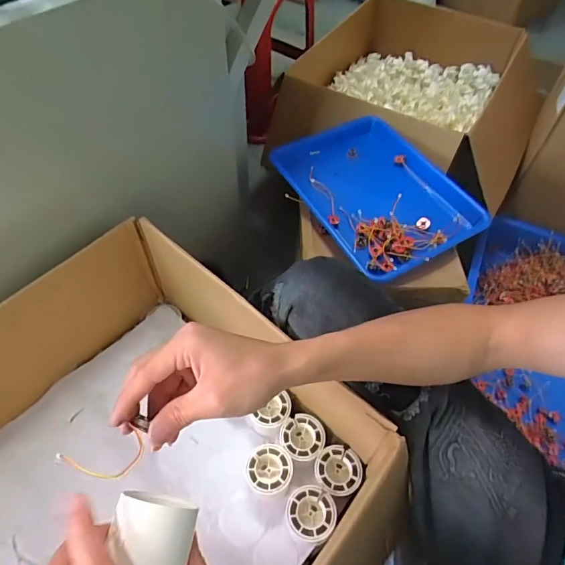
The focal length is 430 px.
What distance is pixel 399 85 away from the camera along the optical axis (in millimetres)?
1239

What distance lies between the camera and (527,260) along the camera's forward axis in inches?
42.39

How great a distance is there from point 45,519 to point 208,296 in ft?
1.051

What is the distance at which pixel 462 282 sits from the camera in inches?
26.28

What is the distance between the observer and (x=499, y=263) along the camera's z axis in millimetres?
1089

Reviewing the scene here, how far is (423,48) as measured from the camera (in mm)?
1292

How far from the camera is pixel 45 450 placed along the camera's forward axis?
0.556 meters

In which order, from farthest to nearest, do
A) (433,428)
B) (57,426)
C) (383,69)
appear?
(383,69) > (57,426) > (433,428)

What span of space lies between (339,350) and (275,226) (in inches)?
31.09

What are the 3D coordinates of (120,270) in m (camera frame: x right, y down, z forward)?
(-0.227, -0.016, 0.602)

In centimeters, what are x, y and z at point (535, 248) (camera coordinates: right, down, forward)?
(63.2, -8.6, 107.5)

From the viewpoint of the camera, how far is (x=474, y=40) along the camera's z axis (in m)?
1.318

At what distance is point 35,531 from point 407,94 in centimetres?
128.9

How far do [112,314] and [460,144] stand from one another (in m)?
0.678

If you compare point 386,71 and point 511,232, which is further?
point 386,71

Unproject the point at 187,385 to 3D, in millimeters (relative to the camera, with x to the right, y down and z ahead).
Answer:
(-77, 84, 351)

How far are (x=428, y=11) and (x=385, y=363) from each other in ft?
3.759

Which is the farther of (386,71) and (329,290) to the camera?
(386,71)

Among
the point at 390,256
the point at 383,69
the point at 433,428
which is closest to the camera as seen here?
the point at 433,428

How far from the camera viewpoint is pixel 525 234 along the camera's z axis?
107.1 centimetres

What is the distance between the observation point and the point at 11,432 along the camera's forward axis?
22.47 inches

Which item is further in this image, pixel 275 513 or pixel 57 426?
pixel 57 426

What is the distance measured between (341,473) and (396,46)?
3.909ft
